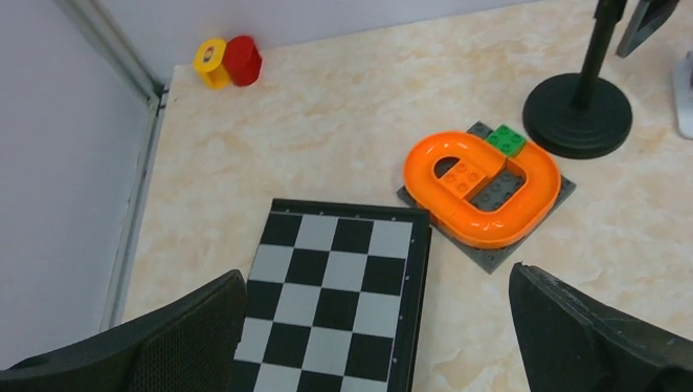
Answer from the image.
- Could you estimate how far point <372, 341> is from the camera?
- approx. 14.3 inches
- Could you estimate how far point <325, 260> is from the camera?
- approx. 16.2 inches
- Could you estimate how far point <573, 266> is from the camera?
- approx. 15.6 inches
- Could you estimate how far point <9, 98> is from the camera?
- approx. 18.4 inches
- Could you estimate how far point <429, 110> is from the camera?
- approx. 21.0 inches
